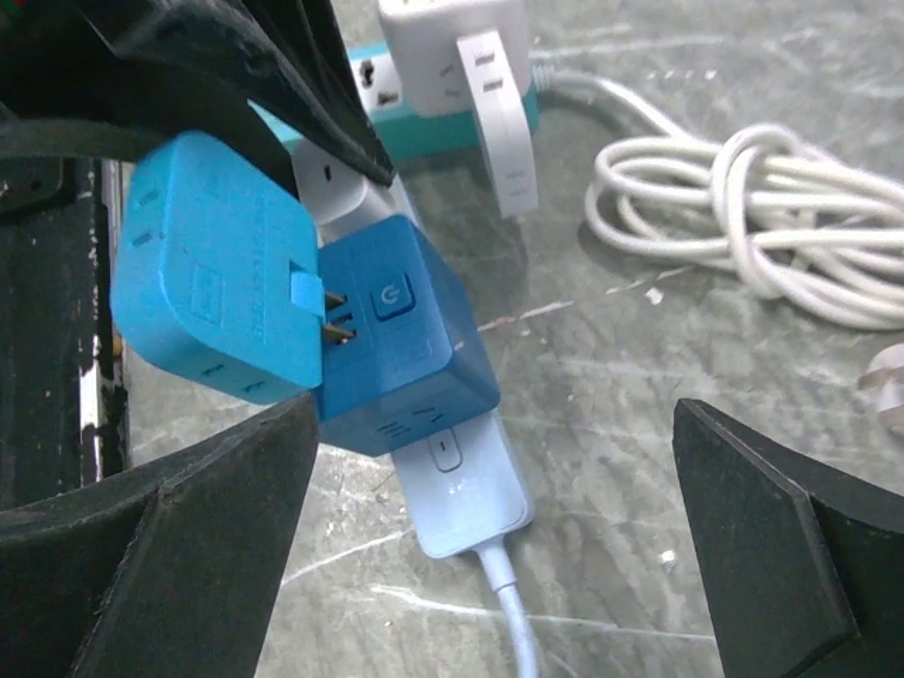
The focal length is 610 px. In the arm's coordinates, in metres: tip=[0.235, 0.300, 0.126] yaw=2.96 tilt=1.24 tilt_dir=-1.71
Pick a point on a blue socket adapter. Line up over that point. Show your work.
Blue socket adapter: at (215, 295)
Spot straight below the gripper: (540, 479)
Offset right in the picture: about -0.065 m
Offset up in the picture: about 0.026 m
Picture right, in the arm's axes = (cos(yaw), sin(yaw)) = (cos(2.96), sin(2.96)) = (-0.984, 0.181)
Picture up, in the arm's axes = (-sin(yaw), cos(yaw)) = (-0.181, -0.984)
Move = offset right * picture right + offset up * picture up = -0.065 * (-0.984, 0.181) + 0.026 * (-0.181, -0.984) = (0.059, -0.037) m
New position = tip + move = (0.235, 0.300) + (0.059, -0.037) = (0.294, 0.263) m
Distance to move = sqrt(0.059^2 + (-0.037)^2) = 0.070 m
Lined up before the move (within 0.02 m)? 0.070 >= 0.02, so no
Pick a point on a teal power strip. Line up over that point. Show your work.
Teal power strip: at (414, 134)
Spot straight below the gripper: (540, 479)
Offset right in the picture: about -0.059 m
Offset up in the picture: about 0.167 m
Picture right, in the arm's axes = (cos(yaw), sin(yaw)) = (cos(2.96), sin(2.96)) = (-0.984, 0.181)
Picture up, in the arm's axes = (-sin(yaw), cos(yaw)) = (-0.181, -0.984)
Move = offset right * picture right + offset up * picture up = -0.059 * (-0.984, 0.181) + 0.167 * (-0.181, -0.984) = (0.028, -0.175) m
New position = tip + move = (0.235, 0.300) + (0.028, -0.175) = (0.263, 0.125) m
Distance to move = sqrt(0.028^2 + (-0.175)^2) = 0.177 m
Lined up before the move (within 0.02 m)? 0.177 >= 0.02, so no
